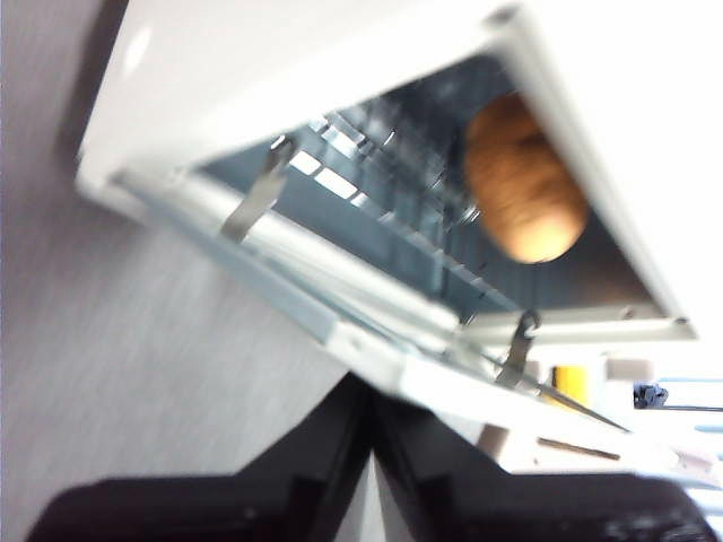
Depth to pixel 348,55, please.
It's roughly 12.0 cm from the lens.
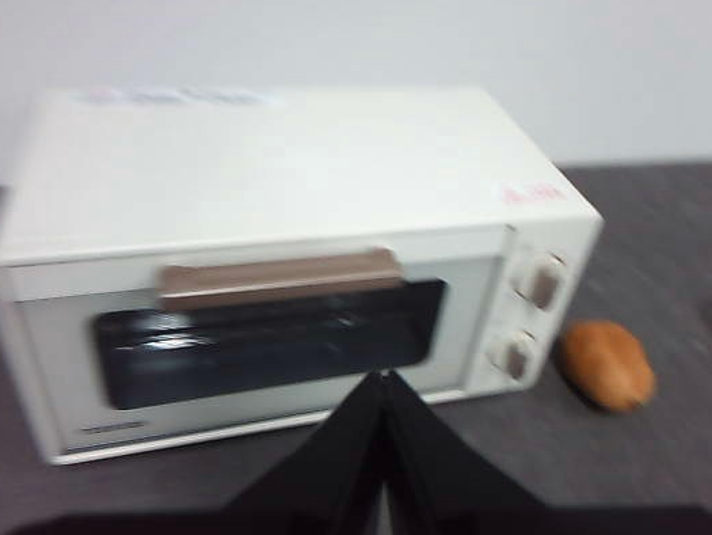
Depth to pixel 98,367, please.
It's roughly 38.5 cm from the lens.
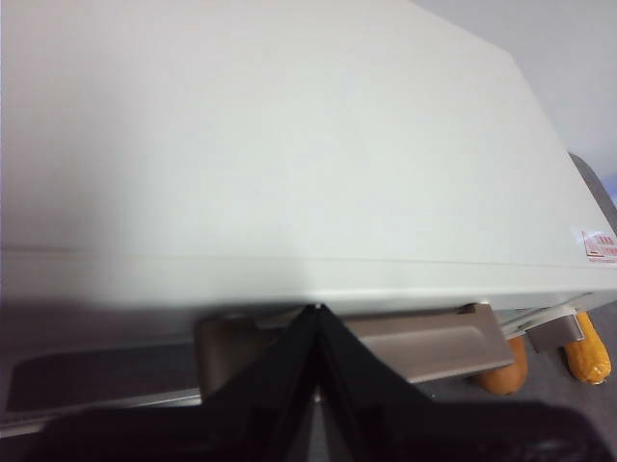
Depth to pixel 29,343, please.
It's roughly 11.1 cm from the lens.
